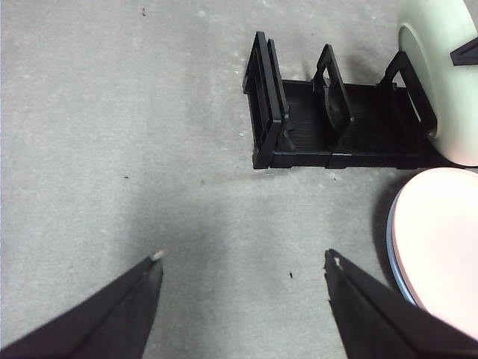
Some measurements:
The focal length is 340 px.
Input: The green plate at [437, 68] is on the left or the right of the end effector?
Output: Right.
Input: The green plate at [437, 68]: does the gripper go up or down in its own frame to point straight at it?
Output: Up.
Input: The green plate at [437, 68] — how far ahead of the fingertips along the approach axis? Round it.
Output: 20 cm.
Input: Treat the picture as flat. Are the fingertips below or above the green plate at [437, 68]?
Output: Below.
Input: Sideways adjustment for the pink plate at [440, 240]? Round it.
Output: Right 20 cm.
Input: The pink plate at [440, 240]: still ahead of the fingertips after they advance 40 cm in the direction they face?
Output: Nope.
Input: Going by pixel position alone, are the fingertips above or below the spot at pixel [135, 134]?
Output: Below.
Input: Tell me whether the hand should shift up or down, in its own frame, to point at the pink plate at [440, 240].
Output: Down.
